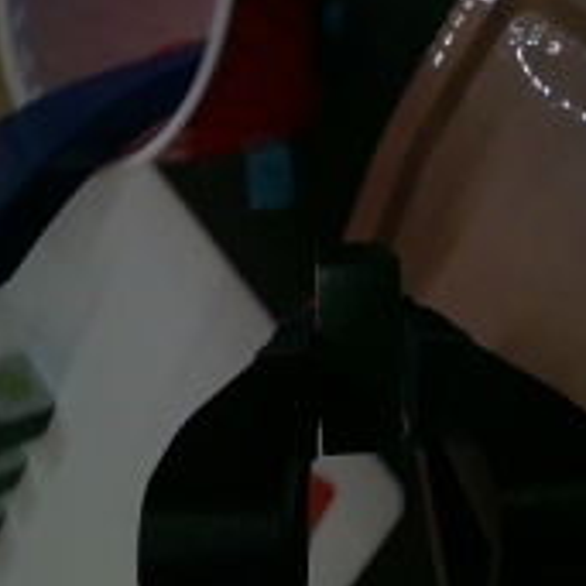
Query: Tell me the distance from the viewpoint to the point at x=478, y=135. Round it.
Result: That's 8 in.
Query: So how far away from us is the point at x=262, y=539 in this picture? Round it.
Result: Close to 3 in.
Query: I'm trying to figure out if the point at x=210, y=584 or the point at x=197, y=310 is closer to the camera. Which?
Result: Going with the point at x=210, y=584.
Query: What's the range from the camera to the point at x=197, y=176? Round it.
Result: Approximately 11 in.
